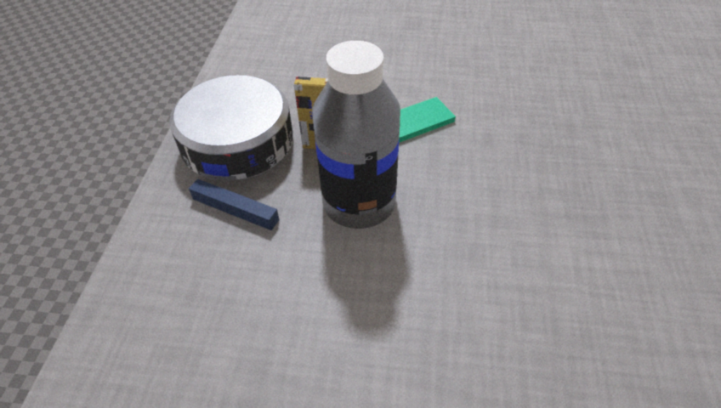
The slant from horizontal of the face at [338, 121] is 61 degrees.
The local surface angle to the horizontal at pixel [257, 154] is 90 degrees.
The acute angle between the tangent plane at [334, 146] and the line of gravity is 0 degrees.
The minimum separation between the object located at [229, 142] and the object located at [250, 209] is 0.008 m.
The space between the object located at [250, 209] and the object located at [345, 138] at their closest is 0.031 m.
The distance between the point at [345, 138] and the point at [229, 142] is 0.104 m.
